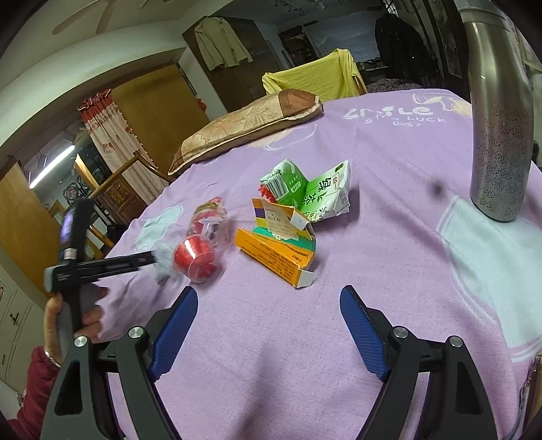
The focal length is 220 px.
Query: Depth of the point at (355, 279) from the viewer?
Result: Somewhere near 16.3 cm.
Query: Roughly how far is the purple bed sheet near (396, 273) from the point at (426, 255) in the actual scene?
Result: roughly 3.1 cm
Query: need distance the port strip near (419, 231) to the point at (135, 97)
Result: The camera can't see the port strip from here.
